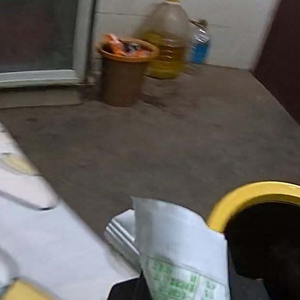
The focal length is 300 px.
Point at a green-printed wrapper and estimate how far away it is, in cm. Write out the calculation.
Pixel: (186, 282)
Endpoints: (150, 294), (229, 287)
Size in pixels = √((229 − 150)² + (294 − 287)²) = 79 px
Real size ≈ 2.4 cm
Depth = focal length × real size / size in pixels = 300 × 2.4 / 79 = 9.1 cm
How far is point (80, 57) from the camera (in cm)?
110.2
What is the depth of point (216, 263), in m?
0.092
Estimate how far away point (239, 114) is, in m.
1.551
